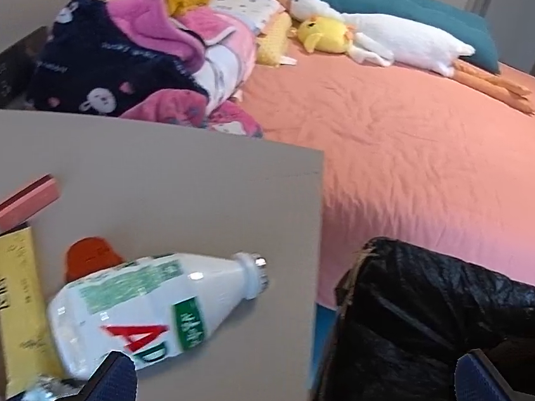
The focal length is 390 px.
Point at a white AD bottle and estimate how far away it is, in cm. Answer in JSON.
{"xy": [151, 315], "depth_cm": 21.0}
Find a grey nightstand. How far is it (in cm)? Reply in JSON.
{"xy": [195, 194], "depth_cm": 32.5}
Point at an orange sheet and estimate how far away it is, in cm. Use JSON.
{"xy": [455, 182], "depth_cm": 92.9}
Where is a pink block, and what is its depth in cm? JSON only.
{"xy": [25, 201], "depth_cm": 26.2}
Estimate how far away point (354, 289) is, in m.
0.46
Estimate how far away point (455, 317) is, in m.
0.49
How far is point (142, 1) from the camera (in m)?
0.45
